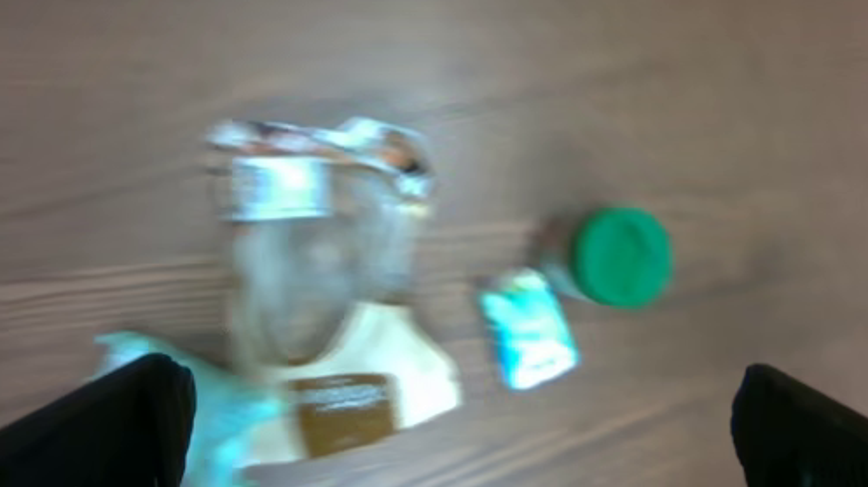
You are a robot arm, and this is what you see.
[request] which way should the gripper go, right or left, to give the teal packet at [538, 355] more room?
[reply] Left.
[request] On screen, is the jar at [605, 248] positioned down or up compared with the teal packet?
[reply] Up.
[request] Looking at this image, if the gripper moves 51 centimeters forward, will the fingertips stop short of the jar? (yes/no)
[reply] No.
[request] In the camera view, which horizontal direction from the jar is the gripper in?
[reply] Left.
[request] Is the gripper's fingertip position short of the teal packet after moving 50 centimeters forward? (yes/no)
[reply] No.
